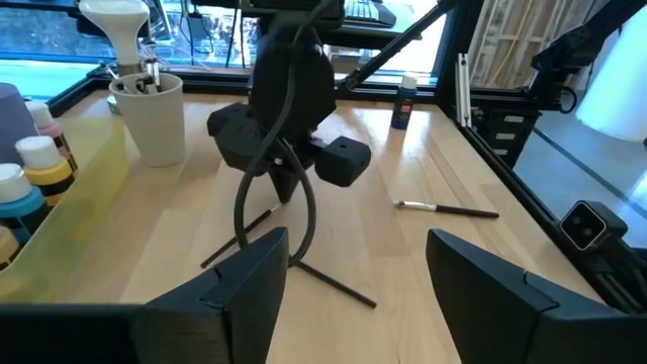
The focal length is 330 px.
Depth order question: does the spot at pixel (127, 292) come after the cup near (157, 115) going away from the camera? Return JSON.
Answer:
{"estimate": false}
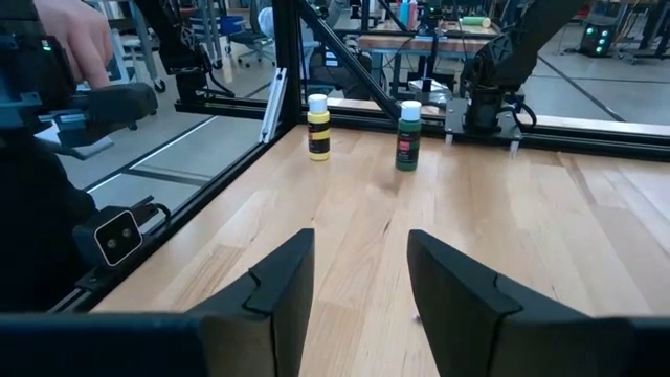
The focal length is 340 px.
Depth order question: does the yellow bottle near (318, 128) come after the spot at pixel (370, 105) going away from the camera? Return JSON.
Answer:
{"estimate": false}
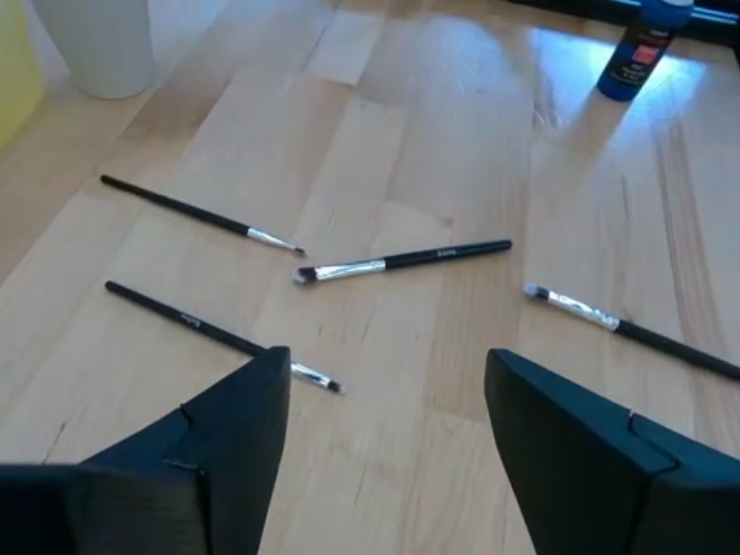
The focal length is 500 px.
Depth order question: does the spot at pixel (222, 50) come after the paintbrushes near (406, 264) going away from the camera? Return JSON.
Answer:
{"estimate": true}
